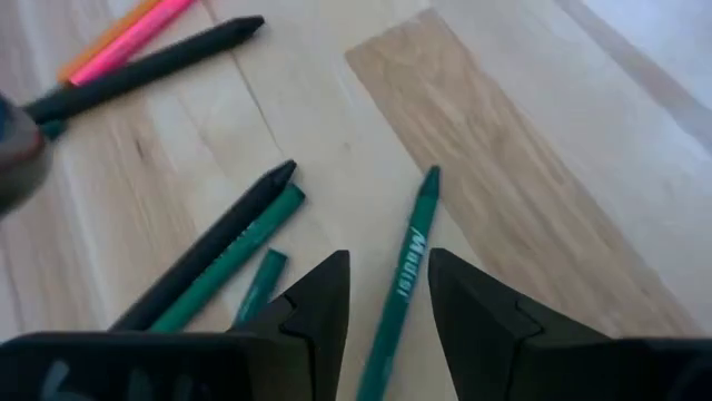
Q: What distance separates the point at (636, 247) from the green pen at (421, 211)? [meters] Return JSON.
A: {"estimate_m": 0.074}
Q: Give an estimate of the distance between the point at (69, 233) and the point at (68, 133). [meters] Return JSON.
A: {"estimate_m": 0.049}
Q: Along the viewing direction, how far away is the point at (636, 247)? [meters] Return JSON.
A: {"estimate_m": 0.121}
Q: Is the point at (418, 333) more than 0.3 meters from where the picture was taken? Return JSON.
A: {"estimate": false}
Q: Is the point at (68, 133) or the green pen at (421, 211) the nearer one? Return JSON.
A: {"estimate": "green pen at (421, 211)"}
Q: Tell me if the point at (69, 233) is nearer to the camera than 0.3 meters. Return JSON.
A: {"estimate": true}
